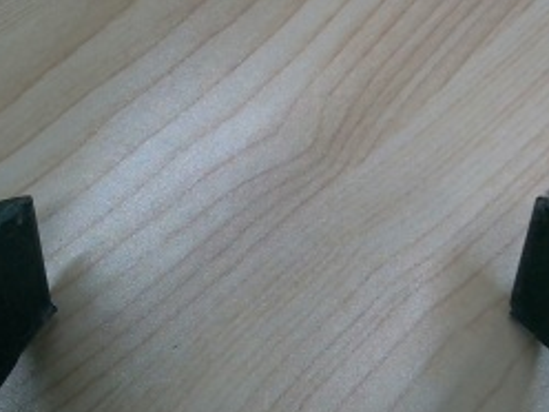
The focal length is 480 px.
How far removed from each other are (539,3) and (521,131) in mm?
43

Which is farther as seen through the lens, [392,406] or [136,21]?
[136,21]

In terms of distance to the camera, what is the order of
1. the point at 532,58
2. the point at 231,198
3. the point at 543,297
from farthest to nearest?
the point at 532,58 > the point at 231,198 > the point at 543,297

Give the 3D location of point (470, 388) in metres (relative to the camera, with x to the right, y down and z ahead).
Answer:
(0.037, 0.034, 0.090)

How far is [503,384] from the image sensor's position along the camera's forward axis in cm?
9.1

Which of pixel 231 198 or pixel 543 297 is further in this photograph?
pixel 231 198

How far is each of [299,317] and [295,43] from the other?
0.227ft

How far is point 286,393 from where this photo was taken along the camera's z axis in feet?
0.288

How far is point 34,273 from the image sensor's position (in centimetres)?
7.6

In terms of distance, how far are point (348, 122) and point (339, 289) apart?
1.57 inches

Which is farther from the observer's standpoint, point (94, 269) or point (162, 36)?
point (162, 36)

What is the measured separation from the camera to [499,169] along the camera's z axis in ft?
0.365

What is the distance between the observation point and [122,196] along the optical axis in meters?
0.102

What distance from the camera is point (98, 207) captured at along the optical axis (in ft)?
0.330

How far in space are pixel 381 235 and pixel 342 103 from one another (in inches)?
1.35

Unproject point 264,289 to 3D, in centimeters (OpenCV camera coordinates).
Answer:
(-0.2, 1.7, 9.6)

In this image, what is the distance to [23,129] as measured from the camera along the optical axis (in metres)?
0.107

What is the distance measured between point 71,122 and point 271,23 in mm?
56

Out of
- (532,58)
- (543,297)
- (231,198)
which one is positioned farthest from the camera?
(532,58)

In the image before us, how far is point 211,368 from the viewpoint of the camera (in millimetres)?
88

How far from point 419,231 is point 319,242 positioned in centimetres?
2.1

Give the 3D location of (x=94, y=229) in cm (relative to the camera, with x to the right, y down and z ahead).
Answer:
(-3.8, 0.5, 9.8)

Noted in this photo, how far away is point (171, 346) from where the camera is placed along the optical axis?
9.0cm
